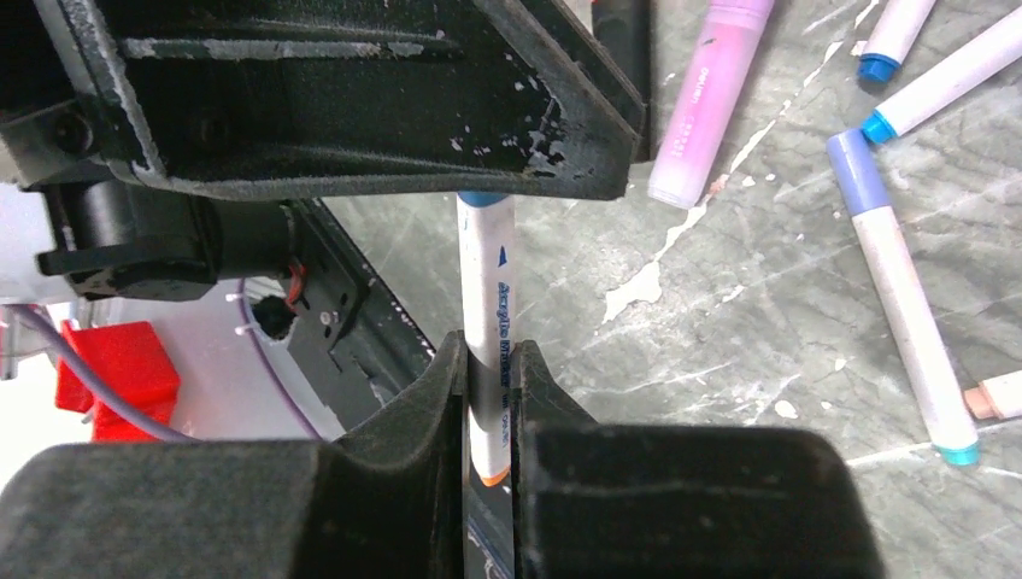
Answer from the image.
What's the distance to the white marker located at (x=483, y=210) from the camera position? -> Roughly 5.0 inches from the viewpoint.
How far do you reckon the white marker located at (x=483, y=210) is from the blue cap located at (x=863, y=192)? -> Around 5.7 inches, point to point.
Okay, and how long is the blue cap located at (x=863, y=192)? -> Approximately 1.2 inches.
